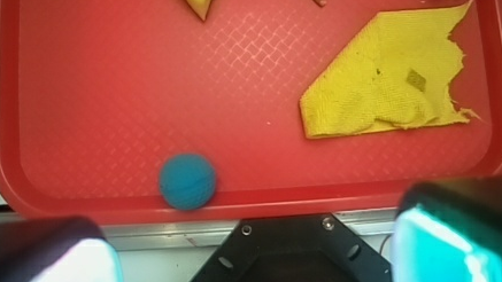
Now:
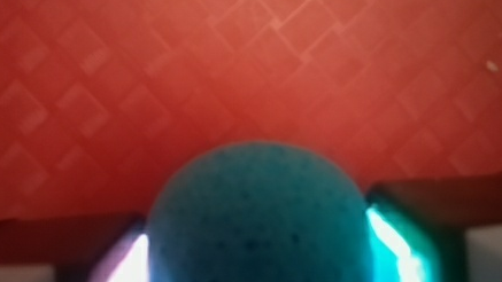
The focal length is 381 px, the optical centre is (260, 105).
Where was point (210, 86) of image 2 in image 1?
[199, 136]
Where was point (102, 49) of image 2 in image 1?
[173, 130]
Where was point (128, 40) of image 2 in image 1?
[179, 127]
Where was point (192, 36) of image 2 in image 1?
[194, 124]
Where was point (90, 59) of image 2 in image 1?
[170, 132]
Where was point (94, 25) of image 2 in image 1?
[170, 124]
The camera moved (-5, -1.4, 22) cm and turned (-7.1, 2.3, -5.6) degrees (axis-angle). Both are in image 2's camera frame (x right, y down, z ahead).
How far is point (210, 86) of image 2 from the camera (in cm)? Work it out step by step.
In image 1: (199, 136)
Lens distortion: small
With the camera's turn undone = (199, 136) rotated by (7.1, -2.3, 5.6) degrees = (183, 82)
Disparity in x = 183 - 210 = -27 px
Pixels from centre = 183 - 260 = -77 px
Depth = (focal length · move right - pixels from centre · move ahead) / disparity = (381 · (-5) - (-77) · 22) / (-27) = (-1905 - (-1694)) / (-27) = -211 / (-27) = 7.8 cm
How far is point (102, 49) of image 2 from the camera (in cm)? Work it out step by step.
In image 1: (173, 130)
Lens distortion: small
With the camera's turn undone = (173, 130) rotated by (7.1, -2.3, 5.6) degrees = (157, 73)
Disparity in x = 157 - 102 = 55 px
Pixels from centre = 157 - 260 = -103 px
Depth = (focal length · move right - pixels from centre · move ahead) / disparity = (381 · (-5) - (-103) · 22) / 55 = (-1905 - (-2266)) / 55 = 361 / 55 = 6.6 cm
